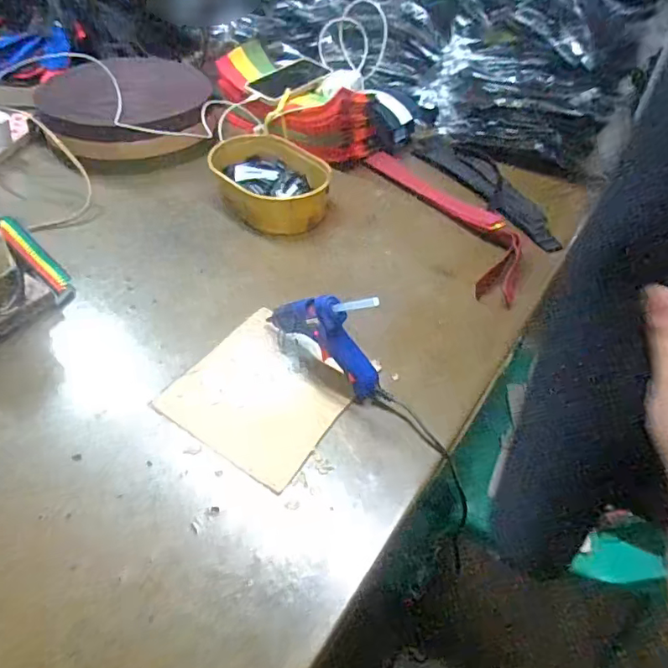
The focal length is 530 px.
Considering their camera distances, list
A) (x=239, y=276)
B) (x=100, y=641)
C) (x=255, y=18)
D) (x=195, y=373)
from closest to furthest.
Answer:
(x=100, y=641) < (x=195, y=373) < (x=239, y=276) < (x=255, y=18)

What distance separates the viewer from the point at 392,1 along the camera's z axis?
843 millimetres

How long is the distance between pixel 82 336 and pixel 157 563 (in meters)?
0.267

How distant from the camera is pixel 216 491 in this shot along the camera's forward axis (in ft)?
1.495

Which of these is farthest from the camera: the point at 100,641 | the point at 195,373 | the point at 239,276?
the point at 239,276

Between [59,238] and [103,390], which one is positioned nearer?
[103,390]

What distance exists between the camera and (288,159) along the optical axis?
2.549 ft

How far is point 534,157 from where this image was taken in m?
0.831

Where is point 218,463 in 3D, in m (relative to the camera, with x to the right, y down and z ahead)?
(-0.102, 0.115, 0.472)

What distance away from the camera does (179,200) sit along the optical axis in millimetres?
759

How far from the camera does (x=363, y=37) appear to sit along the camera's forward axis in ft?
2.932

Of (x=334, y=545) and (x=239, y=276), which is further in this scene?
(x=239, y=276)

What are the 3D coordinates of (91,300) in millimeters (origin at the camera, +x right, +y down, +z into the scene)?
(-277, -39, 606)

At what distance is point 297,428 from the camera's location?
0.497 m

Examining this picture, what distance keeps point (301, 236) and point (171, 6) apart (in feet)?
2.189

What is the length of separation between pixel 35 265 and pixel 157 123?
0.308 m

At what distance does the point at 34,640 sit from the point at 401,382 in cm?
36.8

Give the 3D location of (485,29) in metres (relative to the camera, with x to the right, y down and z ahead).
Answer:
(0.210, -0.422, 0.737)

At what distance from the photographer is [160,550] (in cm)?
42.4

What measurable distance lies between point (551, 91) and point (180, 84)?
0.554 metres

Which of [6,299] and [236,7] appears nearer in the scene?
[6,299]

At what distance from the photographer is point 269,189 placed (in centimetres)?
75.2

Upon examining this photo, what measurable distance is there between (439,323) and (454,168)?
0.342m
